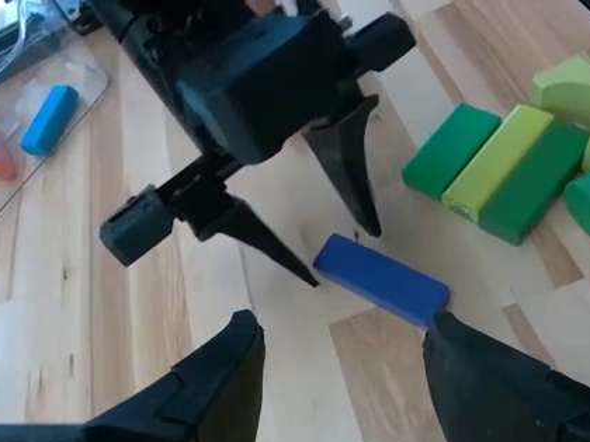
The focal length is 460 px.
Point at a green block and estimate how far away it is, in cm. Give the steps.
Pixel: (431, 170)
Opposite edges: (417, 189), (481, 109)
Size in pixels = √((481 - 417)² + (189 - 109)²) = 102 px
True size ≈ 6.4 cm
Distance = focal length × true size / size in pixels = 460 × 6.4 / 102 = 28.9 cm
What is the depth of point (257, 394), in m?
0.093
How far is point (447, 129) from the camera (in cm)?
27.9
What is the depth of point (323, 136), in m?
0.239
